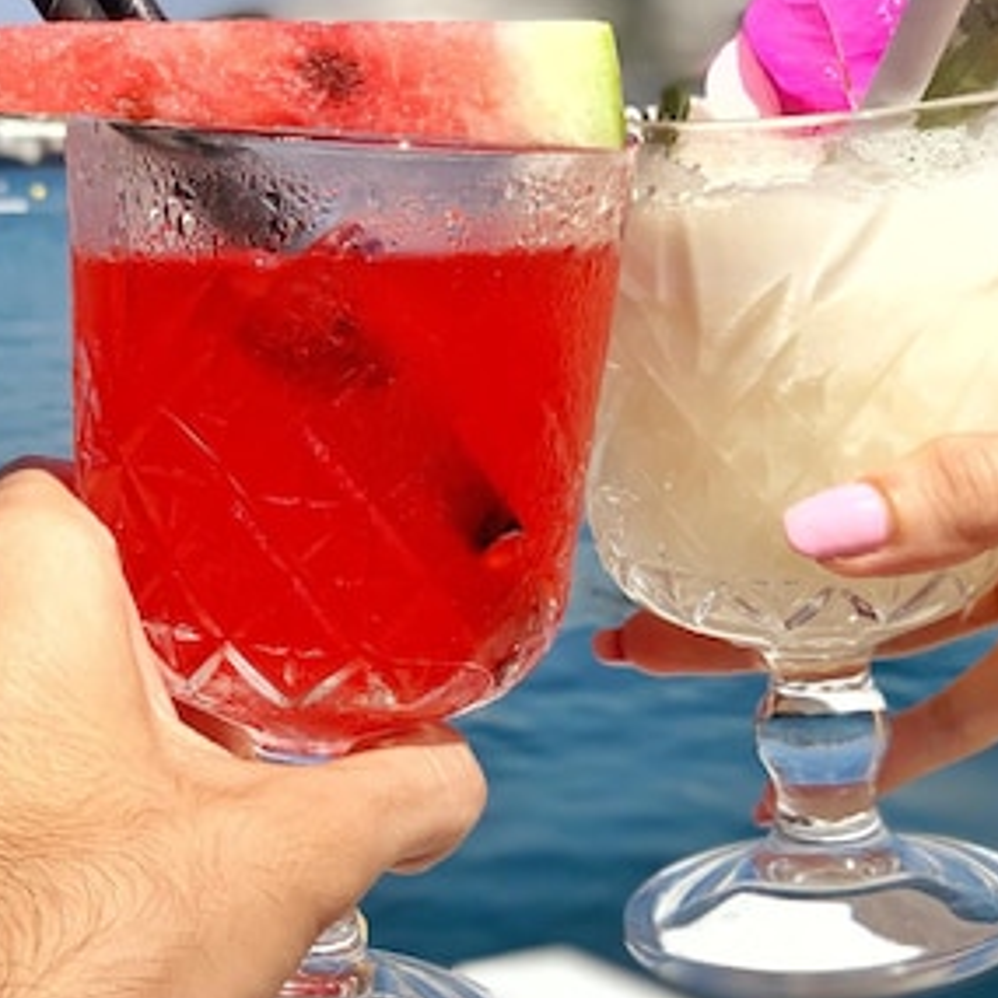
[INFO] the red liquid in glass at (x=341, y=470) - width: 9.0 centimeters
[INFO] camera-to-red liquid in glass at (x=341, y=470) distance: 78.8 centimeters
[INFO] the white frothy cocktail glass at (x=772, y=414) z distance from camera: 84.1 centimeters
